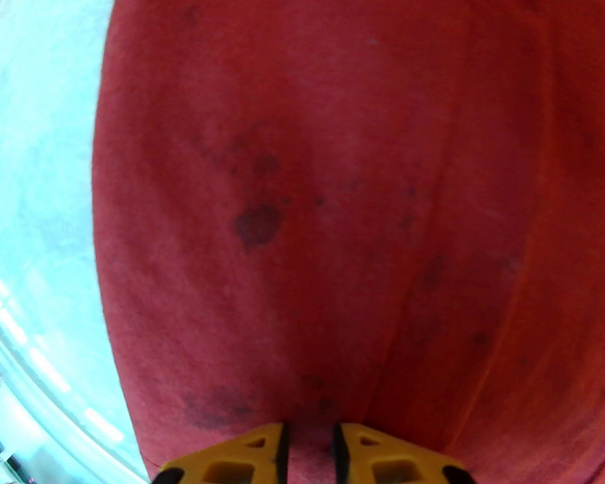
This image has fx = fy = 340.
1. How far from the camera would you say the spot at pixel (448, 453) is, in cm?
8.5 cm
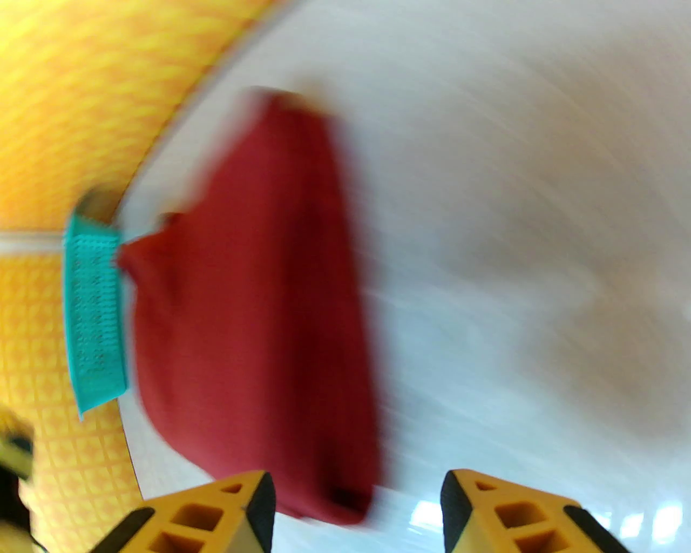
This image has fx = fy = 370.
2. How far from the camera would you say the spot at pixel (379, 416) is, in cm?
15.4 cm
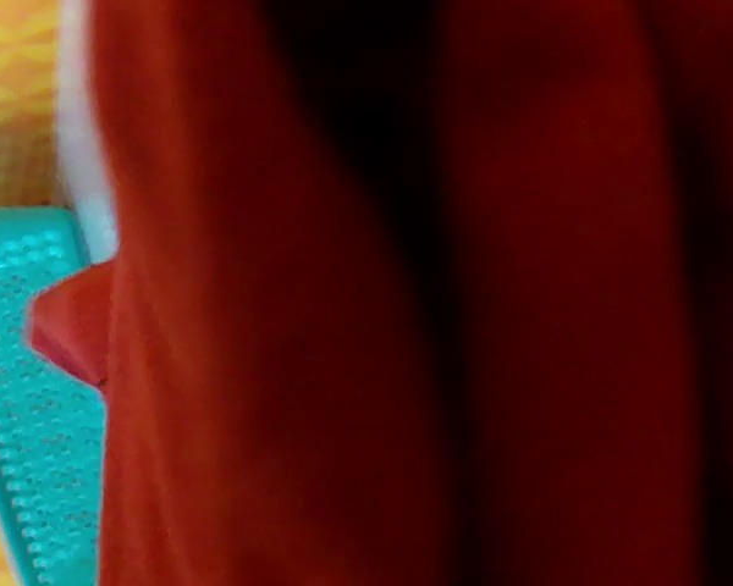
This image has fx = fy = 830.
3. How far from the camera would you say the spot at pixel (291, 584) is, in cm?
5.8 cm
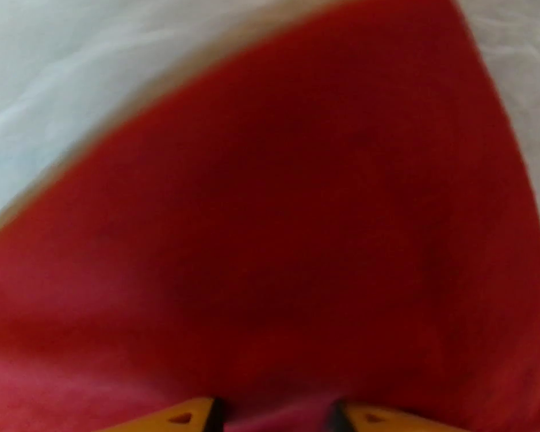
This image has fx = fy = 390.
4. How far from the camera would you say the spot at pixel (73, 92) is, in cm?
8.7 cm
